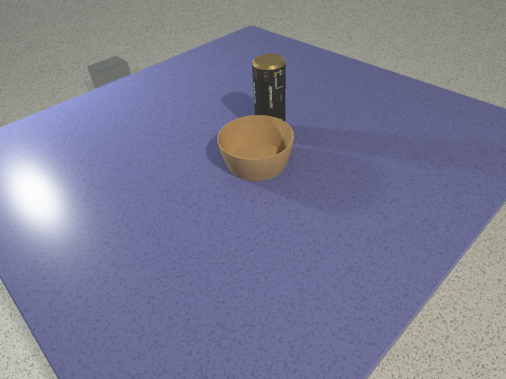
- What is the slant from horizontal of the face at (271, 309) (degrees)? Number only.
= 0
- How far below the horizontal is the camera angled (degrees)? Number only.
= 43
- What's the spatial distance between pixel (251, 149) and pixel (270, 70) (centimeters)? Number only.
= 13
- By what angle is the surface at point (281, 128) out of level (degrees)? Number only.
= 81
